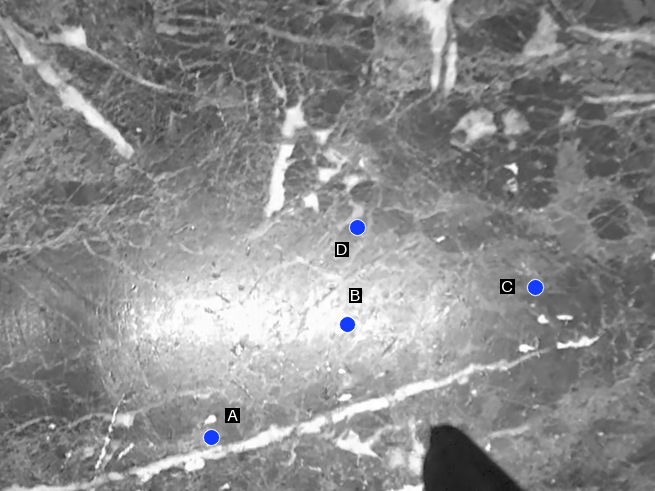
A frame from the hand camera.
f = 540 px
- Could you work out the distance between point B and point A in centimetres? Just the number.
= 7.0
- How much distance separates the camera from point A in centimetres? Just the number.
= 22.6
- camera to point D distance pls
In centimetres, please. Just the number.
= 20.8
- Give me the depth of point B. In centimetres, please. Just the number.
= 22.3
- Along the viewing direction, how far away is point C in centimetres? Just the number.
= 24.2
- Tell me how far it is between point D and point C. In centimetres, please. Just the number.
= 7.8
